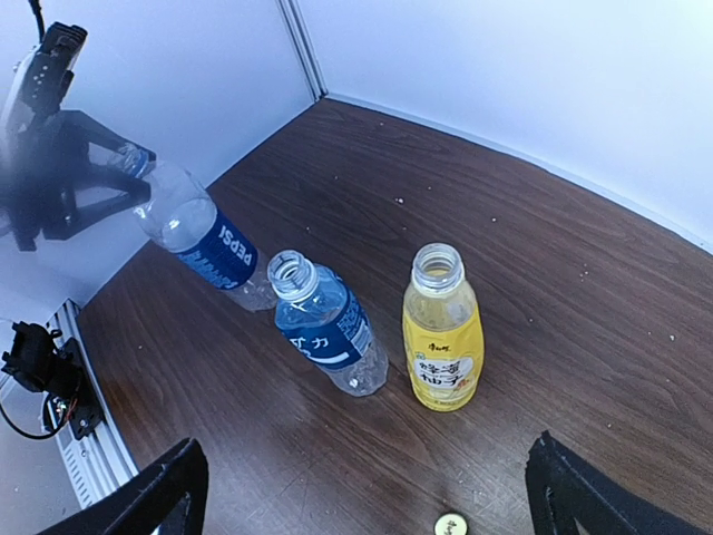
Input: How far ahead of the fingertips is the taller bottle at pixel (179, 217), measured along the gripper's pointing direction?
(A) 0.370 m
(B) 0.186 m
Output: B
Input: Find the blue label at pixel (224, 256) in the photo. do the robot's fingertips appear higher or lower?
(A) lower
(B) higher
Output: A
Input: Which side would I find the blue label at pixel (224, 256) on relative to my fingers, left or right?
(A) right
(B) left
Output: B
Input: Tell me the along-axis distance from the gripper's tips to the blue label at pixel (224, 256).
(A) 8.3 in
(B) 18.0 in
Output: A
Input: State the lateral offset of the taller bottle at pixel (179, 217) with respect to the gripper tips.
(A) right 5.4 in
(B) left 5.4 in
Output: B
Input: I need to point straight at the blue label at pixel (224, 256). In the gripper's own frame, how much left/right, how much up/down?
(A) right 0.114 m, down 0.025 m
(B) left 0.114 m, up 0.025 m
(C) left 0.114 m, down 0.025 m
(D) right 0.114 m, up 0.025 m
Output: C
